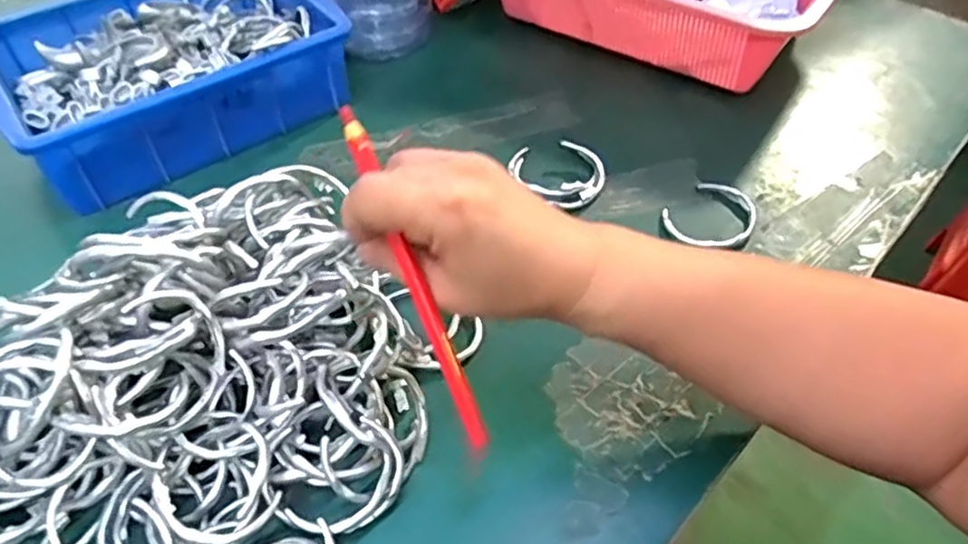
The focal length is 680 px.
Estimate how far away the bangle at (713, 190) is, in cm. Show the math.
Opposite edges: (659, 215), (757, 215)
True size parallel to the image plane ~ 6.8 cm
Size in pixels = 757 - 659 = 98 px
Distance from the camera = focal length * true size / size in pixels = 680 * 6.8 / 98 = 47.2 cm
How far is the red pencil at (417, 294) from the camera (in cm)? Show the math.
Opposite edges: (344, 105), (485, 448)
True size parallel to the image plane ~ 17.0 cm
Size in pixels = sqrt((485 - 344)**2 + (448 - 105)**2) = 371 px
Distance from the camera = focal length * true size / size in pixels = 680 * 17.0 / 371 = 31.2 cm
